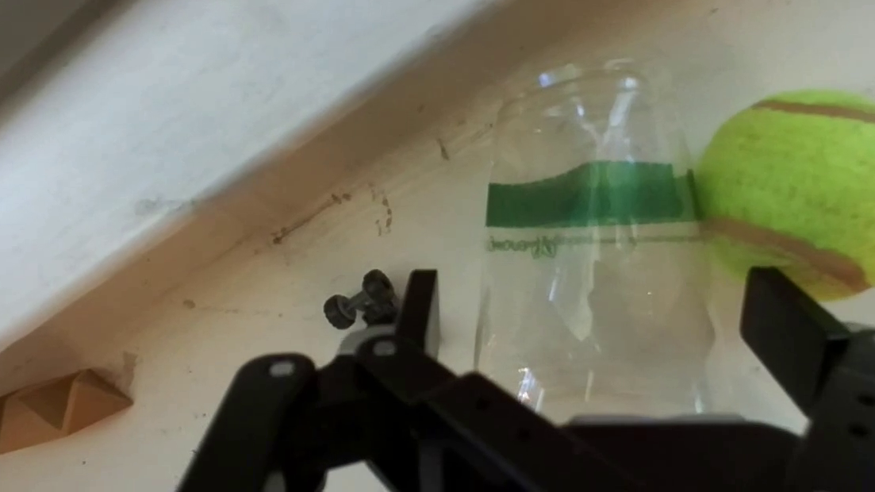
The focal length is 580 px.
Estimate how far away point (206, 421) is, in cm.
24.6
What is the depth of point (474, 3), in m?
0.14
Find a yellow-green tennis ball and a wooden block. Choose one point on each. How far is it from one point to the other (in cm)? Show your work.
Yellow-green tennis ball: pixel (815, 171), depth ≈ 14.5 cm
Wooden block: pixel (59, 405), depth ≈ 23.7 cm
Gap in the image plane ≈ 27.0 cm
Depth gap = 23.7 - 14.5 = 9.2 cm
Total distance = √(gap in the image plane² + depth gap²) = √(27.0² + 9.2²) = 28.5 cm
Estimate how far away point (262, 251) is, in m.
0.23
